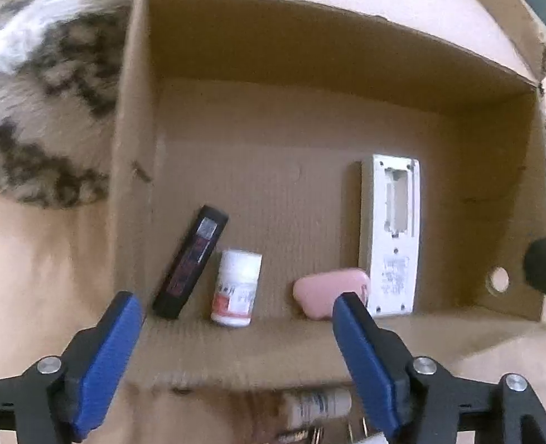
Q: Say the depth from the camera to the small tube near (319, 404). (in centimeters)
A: 20.0 cm.
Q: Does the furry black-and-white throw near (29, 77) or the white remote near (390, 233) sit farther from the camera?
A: The white remote.
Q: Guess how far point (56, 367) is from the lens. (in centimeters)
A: 6.5 cm.
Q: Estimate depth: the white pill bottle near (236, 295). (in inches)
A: 8.2 in.
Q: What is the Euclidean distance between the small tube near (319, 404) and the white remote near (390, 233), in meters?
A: 0.128 m.
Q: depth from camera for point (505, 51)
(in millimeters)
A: 189 mm.
